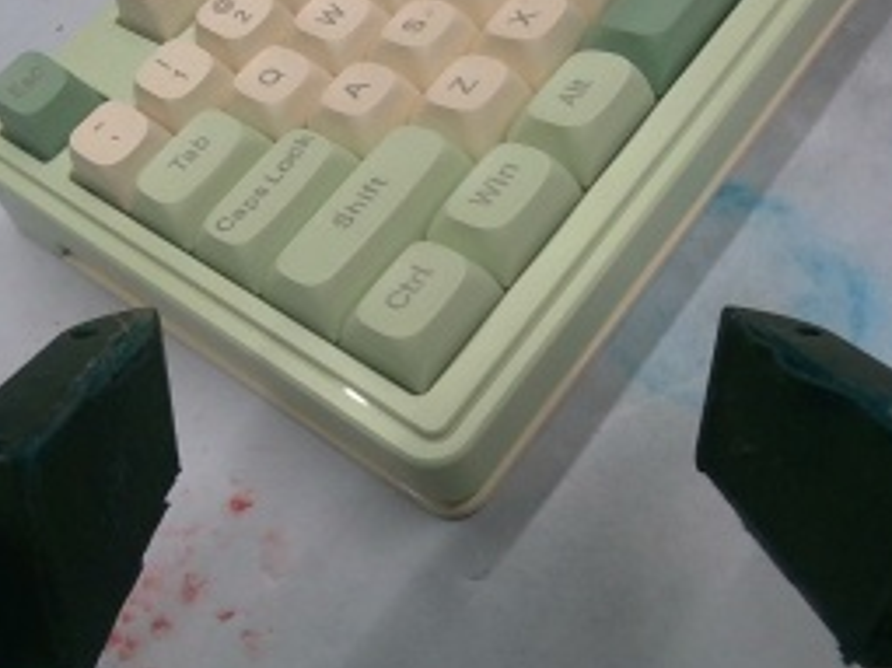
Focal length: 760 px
Question: Could you tell me the width of the Ctrl key at <421, 309>? Tell me briefly.
Answer: 0.7 in, roughly.

Question: How far from the camera would you say the keyboard is? Tell me briefly.
Answer: 5.2 in, roughly.

